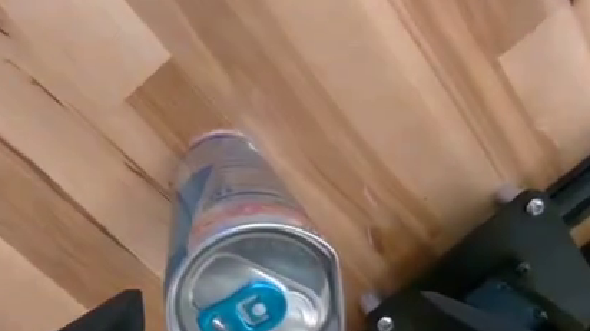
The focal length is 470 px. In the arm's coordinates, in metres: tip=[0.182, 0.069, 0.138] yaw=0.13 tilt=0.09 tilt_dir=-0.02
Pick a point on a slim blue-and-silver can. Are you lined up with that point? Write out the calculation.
Slim blue-and-silver can: pixel (252, 274)
Spot straight below the gripper: (277, 268)
Error right in the image ≈ -0.007 m
Error up in the image ≈ -0.002 m
Image right, in the arm's axes = (cos(yaw), sin(yaw)) = (cos(0.13), sin(0.13)) = (0.992, 0.130)
Image up, in the arm's axes = (-sin(yaw), cos(yaw)) = (-0.130, 0.992)
Move = error right × image right + error up × image up = -0.007 × (0.992, 0.130) + (-0.002) × (-0.130, 0.992) = (-0.007, -0.003) m
Target = tip + move = (0.182, 0.069) + (-0.007, -0.003) = (0.175, 0.066) m
Length of the move = √((-0.007)² + (-0.003)²) = 0.008 m
Lined up (within 0.02 m)? 0.008 < 0.02, so yes
